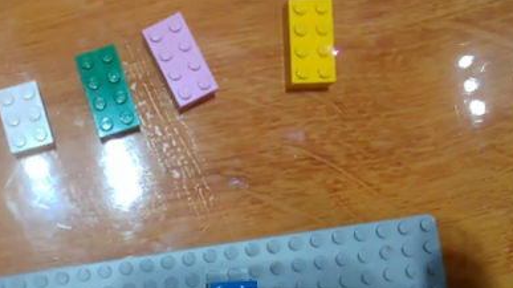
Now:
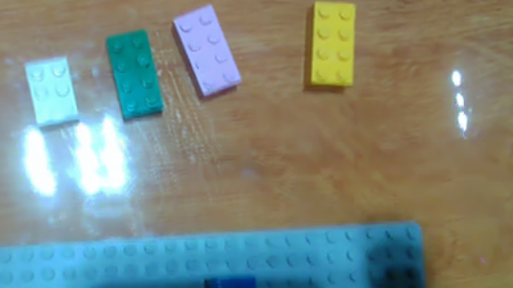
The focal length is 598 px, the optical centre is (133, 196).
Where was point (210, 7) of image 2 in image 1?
[178, 14]
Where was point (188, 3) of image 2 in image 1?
[158, 12]
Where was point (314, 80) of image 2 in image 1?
[295, 80]
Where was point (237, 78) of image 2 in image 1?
[214, 86]
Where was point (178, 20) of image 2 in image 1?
[146, 31]
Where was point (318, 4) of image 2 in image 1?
[292, 1]
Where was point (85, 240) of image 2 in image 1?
[74, 266]
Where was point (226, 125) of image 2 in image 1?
[207, 135]
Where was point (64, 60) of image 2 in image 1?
[33, 83]
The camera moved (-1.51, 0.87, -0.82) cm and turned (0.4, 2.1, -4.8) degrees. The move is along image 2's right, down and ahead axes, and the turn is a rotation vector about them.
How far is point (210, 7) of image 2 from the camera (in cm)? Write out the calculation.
In image 1: (178, 14)
Lens distortion: small
Without the rotation = (178, 14) rotated by (-0.4, -2.1, 4.8) degrees = (171, 22)
Parallax in x = 171 - 210 = -39 px
Pixels from centre = 171 - 133 = 38 px
Depth = (focal length * move right - pixels from centre * move ahead) / parallax = (598 * (-1.51) - 38 * (-0.82)) / (-39) = (-902.98 - (-31.16)) / (-39) = -871.82 / (-39) = 22.4 cm
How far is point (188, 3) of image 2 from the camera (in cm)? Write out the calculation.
In image 1: (158, 12)
Lens distortion: small
Without the rotation = (158, 12) rotated by (-0.4, -2.1, 4.8) degrees = (151, 19)
Parallax in x = 151 - 188 = -37 px
Pixels from centre = 151 - 133 = 18 px
Depth = (focal length * move right - pixels from centre * move ahead) / parallax = (598 * (-1.51) - 18 * (-0.82)) / (-37) = (-902.98 - (-14.76)) / (-37) = -888.22 / (-37) = 24.0 cm
